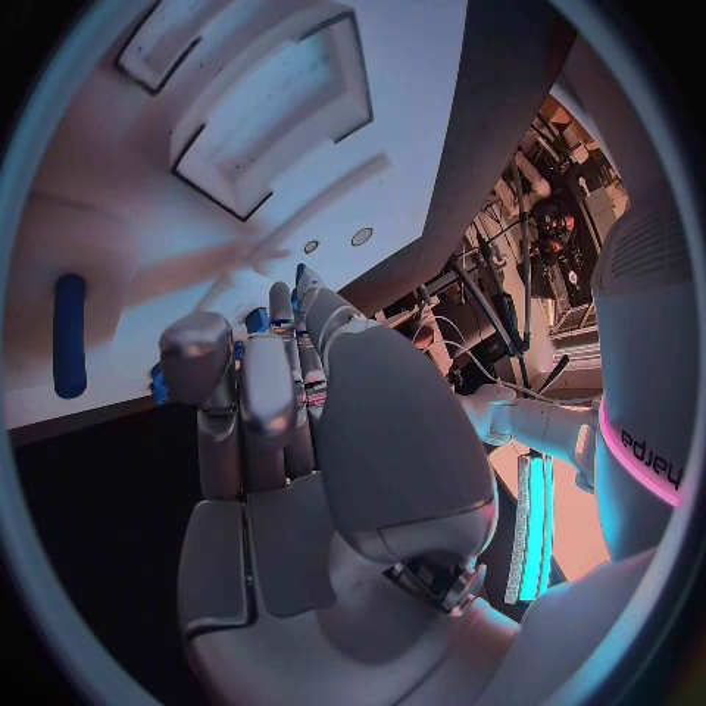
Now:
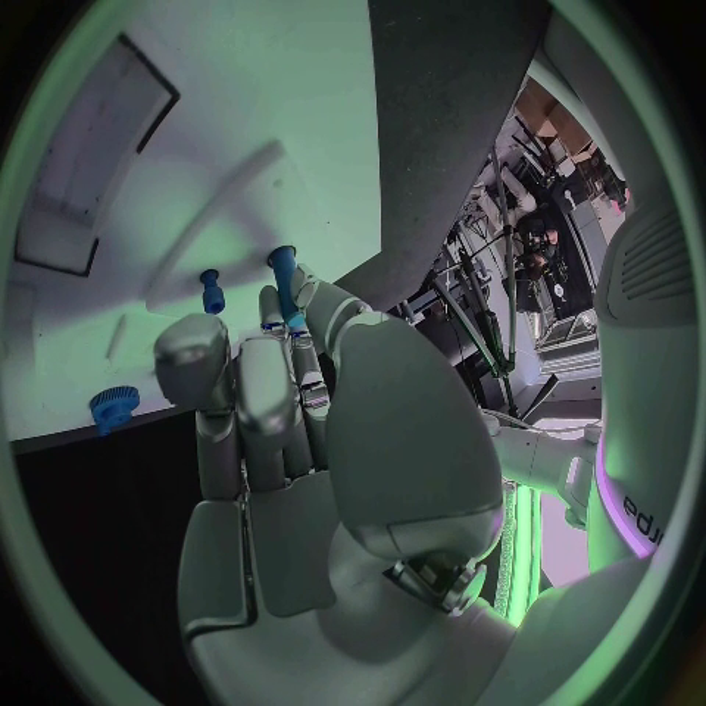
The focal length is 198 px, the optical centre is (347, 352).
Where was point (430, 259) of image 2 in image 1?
[454, 244]
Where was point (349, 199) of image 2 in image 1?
[412, 195]
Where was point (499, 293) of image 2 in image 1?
[514, 278]
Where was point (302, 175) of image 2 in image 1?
[390, 177]
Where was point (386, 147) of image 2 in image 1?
[442, 160]
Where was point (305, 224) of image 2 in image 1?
[381, 212]
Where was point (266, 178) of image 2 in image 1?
[372, 177]
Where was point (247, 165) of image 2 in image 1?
[364, 166]
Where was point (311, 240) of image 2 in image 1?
[382, 223]
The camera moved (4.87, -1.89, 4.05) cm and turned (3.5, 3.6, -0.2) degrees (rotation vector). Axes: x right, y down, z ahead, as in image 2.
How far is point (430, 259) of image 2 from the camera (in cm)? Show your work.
Same point in image 1: (454, 244)
Lens distortion: too large to triangulate
Estimated depth ≈ 36.3 cm
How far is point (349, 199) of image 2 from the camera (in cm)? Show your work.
Same point in image 1: (412, 195)
Lens distortion: too large to triangulate
Estimated depth ≈ 12.4 cm
